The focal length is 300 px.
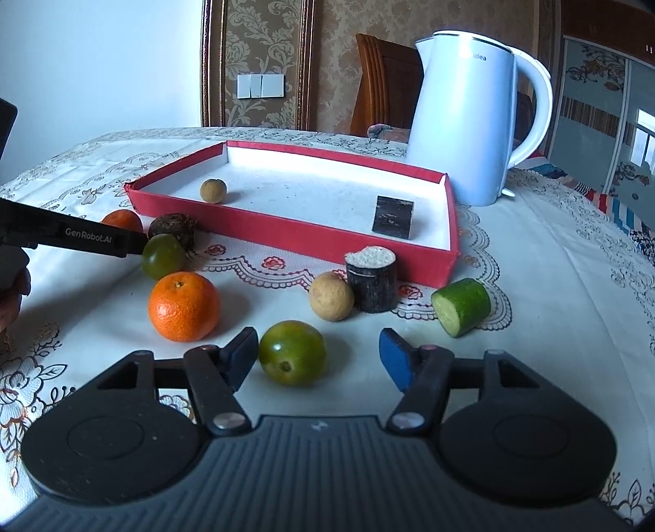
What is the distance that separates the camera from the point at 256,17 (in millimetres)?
808

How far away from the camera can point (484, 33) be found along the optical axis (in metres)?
1.34

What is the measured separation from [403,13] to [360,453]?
1.65 m

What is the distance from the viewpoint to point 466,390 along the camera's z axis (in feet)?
0.43

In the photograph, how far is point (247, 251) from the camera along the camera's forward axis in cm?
24.7

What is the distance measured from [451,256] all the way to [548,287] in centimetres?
12.7

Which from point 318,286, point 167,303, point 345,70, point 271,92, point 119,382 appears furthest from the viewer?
point 345,70

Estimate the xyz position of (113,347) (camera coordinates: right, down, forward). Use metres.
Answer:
(-0.127, 0.055, 0.153)

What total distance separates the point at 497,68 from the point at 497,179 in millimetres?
157

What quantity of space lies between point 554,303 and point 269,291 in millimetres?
242

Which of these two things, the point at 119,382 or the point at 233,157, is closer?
the point at 119,382

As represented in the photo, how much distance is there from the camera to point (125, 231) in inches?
7.31

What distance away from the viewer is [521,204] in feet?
1.31

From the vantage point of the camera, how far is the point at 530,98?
1.85 metres

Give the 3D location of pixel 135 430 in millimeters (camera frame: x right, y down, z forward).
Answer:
(-37, 35, 46)

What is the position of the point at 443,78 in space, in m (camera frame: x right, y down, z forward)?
(0.164, -0.236, 0.326)

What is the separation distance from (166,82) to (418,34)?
1209mm

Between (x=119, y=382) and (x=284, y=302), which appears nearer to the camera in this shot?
(x=119, y=382)

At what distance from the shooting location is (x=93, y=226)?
15.9 cm

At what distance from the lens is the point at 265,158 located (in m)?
0.41

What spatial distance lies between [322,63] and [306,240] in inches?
44.89

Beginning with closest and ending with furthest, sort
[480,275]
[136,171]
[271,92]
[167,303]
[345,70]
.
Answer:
[167,303] < [480,275] < [136,171] < [271,92] < [345,70]

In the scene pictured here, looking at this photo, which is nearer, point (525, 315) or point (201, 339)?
point (201, 339)
